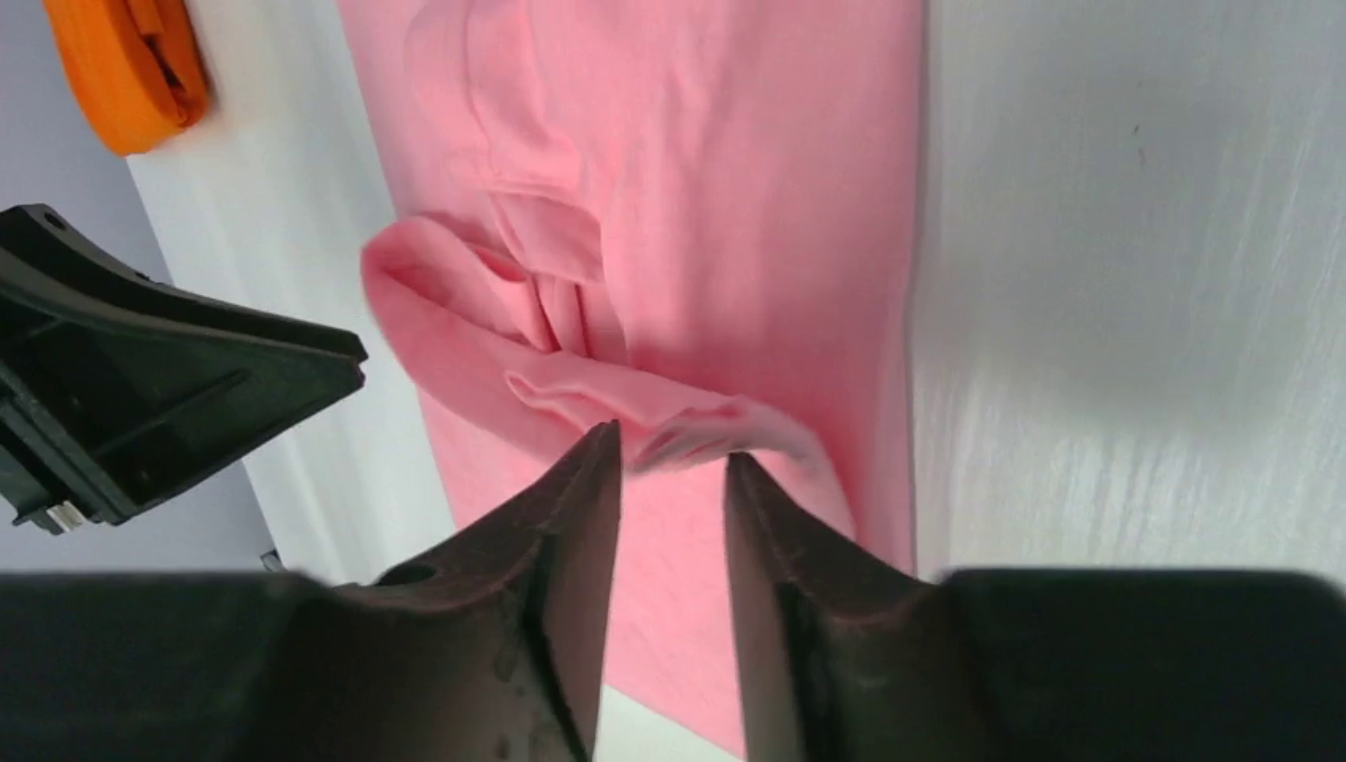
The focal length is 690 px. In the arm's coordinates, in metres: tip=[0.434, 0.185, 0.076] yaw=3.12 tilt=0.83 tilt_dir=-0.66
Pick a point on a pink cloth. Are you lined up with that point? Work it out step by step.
Pink cloth: at (642, 254)
Where the gripper would land if lowered vertically: (769, 401)
Gap right in the picture ≈ -0.048 m
Gap up in the picture ≈ 0.030 m
Picture right, in the arm's axes = (cos(yaw), sin(yaw)) = (cos(3.12), sin(3.12)) = (-1.000, 0.022)
Picture up, in the arm's axes = (-sin(yaw), cos(yaw)) = (-0.022, -1.000)
Move = gap right × picture right + gap up × picture up = -0.048 × (-1.000, 0.022) + 0.030 × (-0.022, -1.000) = (0.047, -0.031) m
Goal = tip + move = (0.434, 0.185) + (0.047, -0.031) = (0.481, 0.154) m
Length of the move = √(0.047² + (-0.031)²) = 0.056 m
Lined up (within 0.02 m)? 0.056 ≥ 0.02, so no
